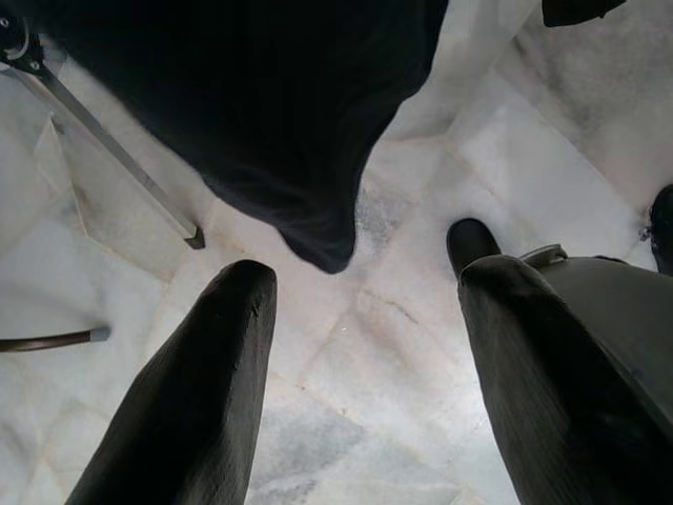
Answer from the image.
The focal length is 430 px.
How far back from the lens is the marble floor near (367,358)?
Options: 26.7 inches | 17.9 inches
26.7 inches
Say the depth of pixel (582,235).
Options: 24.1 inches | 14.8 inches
24.1 inches
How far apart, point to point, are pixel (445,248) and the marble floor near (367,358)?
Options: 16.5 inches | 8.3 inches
8.3 inches
